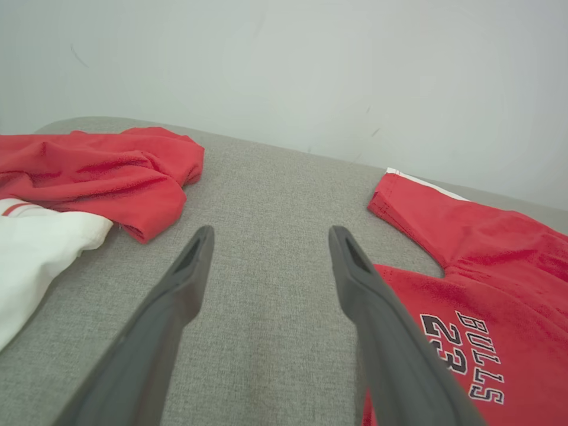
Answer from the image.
The jersey at pixel x=38, y=177 lies at roughly 19.7 centimeters from the camera.
The 3D distance between the shorts at pixel x=529, y=283 and the jersey at pixel x=38, y=177 comes to 41.6 centimeters.
Measured from the camera, the spot at x=5, y=52 sits behind the shorts at pixel x=529, y=283 by 17.9 centimeters.
The spot at x=541, y=168 sits 63.2 centimeters from the camera.
By my estimate, the spot at x=36, y=41 is 44.2 centimeters from the camera.
Between the spot at x=409, y=157 and the spot at x=178, y=233, the one that comes first in depth is the spot at x=178, y=233.
A string stretched from the spot at x=148, y=357 to the spot at x=409, y=157 would measure 63.1 centimeters.
The spot at x=148, y=357 has a depth from the camera of 6.0 centimeters.
